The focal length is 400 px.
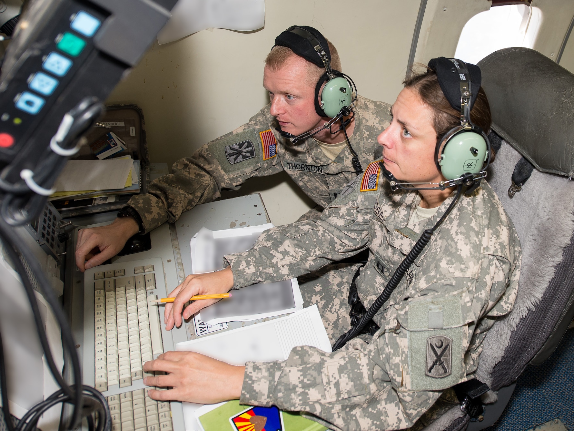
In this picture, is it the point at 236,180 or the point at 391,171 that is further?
the point at 236,180

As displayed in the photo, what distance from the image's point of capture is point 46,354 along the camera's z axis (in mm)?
546

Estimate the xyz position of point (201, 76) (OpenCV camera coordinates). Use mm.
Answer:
(-353, -572, 1629)

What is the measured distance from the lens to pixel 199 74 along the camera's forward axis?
162cm

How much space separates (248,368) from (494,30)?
82.1 inches

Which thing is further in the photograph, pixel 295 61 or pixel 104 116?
pixel 104 116

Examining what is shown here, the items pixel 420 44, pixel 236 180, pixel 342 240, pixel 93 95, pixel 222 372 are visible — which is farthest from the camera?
pixel 420 44

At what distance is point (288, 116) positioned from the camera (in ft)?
4.59

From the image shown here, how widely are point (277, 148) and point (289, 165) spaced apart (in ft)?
0.29

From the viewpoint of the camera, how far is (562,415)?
158 cm

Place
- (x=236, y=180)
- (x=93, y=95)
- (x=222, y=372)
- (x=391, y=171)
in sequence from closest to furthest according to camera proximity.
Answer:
1. (x=93, y=95)
2. (x=222, y=372)
3. (x=391, y=171)
4. (x=236, y=180)

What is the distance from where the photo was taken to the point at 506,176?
41.1 inches

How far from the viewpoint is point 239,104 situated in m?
1.77

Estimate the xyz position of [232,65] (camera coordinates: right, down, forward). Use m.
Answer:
(-0.23, -0.62, 1.64)

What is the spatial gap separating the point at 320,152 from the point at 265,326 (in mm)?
812

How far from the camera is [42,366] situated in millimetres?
756

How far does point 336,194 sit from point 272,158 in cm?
32

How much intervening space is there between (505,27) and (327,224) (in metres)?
1.61

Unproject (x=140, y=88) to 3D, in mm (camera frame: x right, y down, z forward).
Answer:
(-584, -503, 1566)

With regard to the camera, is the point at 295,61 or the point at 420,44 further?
the point at 420,44

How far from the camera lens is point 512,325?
3.10ft

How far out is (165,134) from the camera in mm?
1734

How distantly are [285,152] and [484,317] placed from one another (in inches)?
37.1
